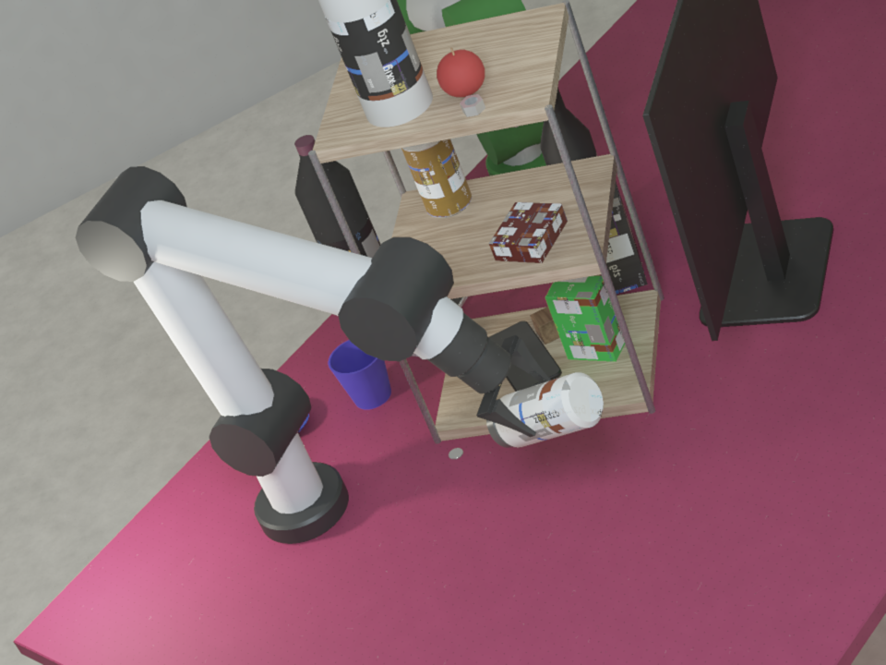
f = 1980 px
| the box located at (528, 232) distance from lens (meters) | 2.6 |
| the cube located at (544, 325) observed depth (meters) | 2.8 |
| the box located at (528, 232)–the cube located at (544, 325) distance (meters) | 0.3 |
| depth at the can located at (438, 177) (meters) | 2.7 |
| distance the can located at (438, 177) to the monitor located at (728, 170) (meters) | 0.4 |
| dist the surface at (331, 522) to the surface at (716, 416) (meters) | 0.5 |
| the surface at (695, 154) camera depth (meters) | 2.5 |
